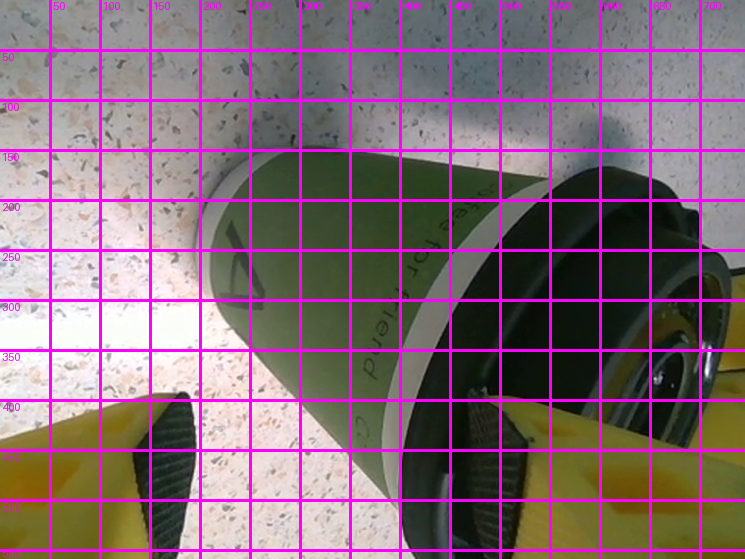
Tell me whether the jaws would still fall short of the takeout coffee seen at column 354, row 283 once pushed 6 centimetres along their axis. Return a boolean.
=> false
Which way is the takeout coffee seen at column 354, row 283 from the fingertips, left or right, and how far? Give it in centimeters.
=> right 0.4 centimetres
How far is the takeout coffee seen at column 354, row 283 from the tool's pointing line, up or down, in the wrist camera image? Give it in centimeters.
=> up 0.5 centimetres
